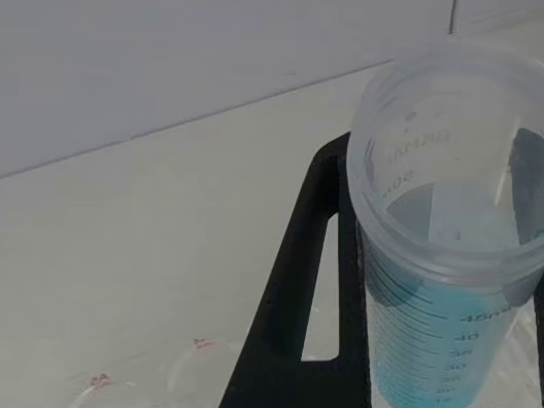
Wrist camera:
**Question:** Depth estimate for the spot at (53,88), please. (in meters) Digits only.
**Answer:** 0.367

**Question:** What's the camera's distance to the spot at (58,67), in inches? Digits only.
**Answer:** 14.1

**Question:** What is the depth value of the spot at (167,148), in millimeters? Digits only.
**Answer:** 412

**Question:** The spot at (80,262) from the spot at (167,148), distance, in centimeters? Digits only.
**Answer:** 8.4

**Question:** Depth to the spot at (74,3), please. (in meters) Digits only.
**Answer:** 0.332

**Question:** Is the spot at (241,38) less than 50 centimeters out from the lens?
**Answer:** Yes

